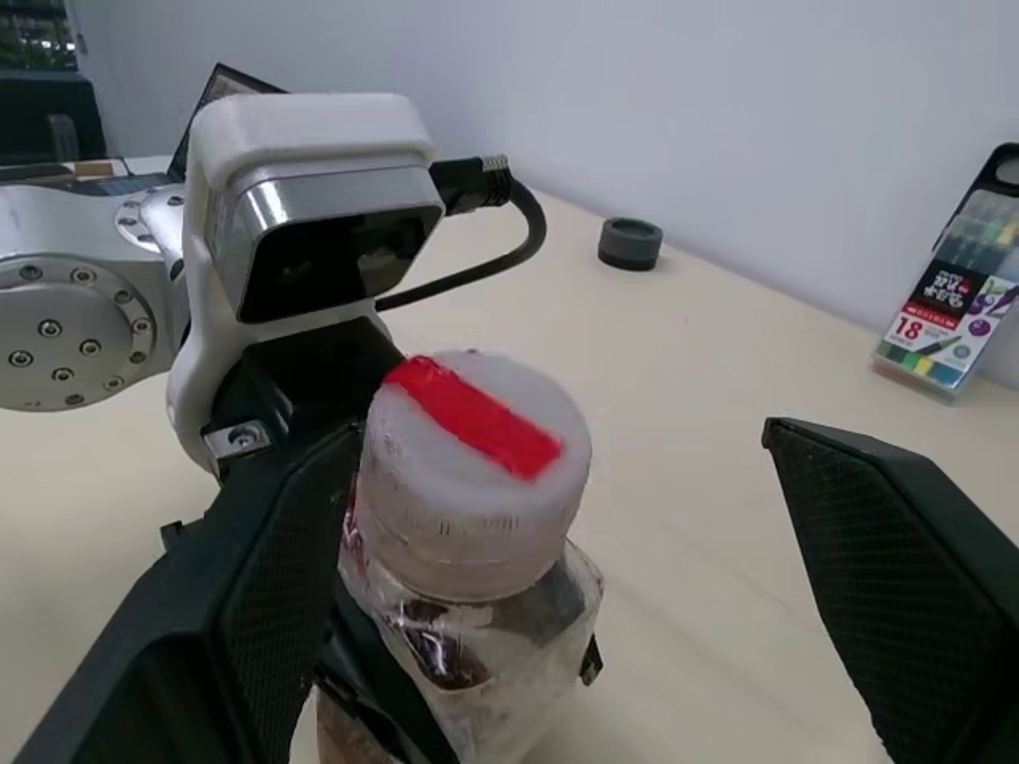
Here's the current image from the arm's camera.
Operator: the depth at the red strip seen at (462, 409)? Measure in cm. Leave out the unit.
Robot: 11.8
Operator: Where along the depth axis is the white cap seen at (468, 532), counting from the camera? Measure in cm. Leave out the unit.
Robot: 10.7
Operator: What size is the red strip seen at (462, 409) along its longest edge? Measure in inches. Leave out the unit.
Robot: 1.4
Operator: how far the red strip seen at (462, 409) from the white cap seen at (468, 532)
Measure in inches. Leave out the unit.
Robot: 0.9
